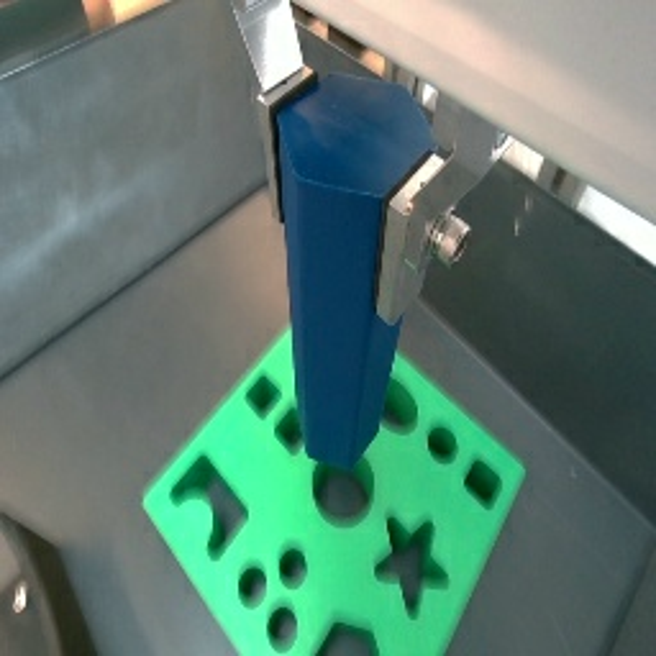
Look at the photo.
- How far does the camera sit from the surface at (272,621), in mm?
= 300
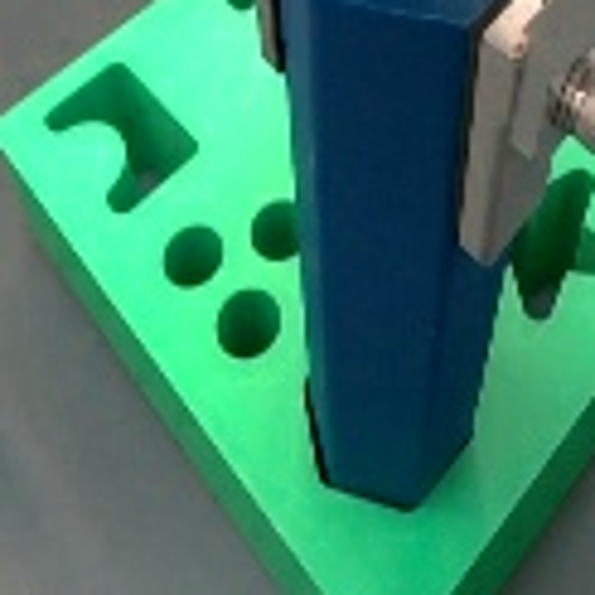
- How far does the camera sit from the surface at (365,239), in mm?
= 144
